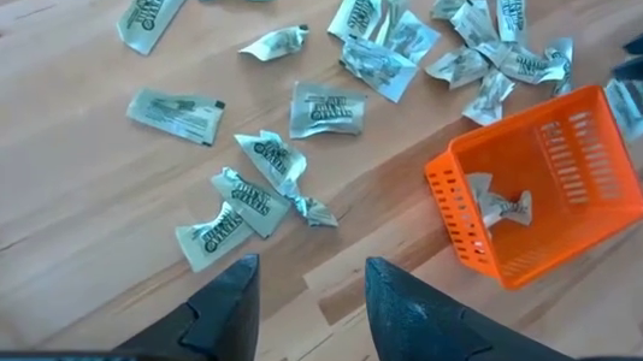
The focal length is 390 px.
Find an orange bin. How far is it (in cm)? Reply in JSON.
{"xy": [550, 152], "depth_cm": 35.1}
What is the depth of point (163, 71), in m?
0.284
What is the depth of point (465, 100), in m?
0.340
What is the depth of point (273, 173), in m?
0.293
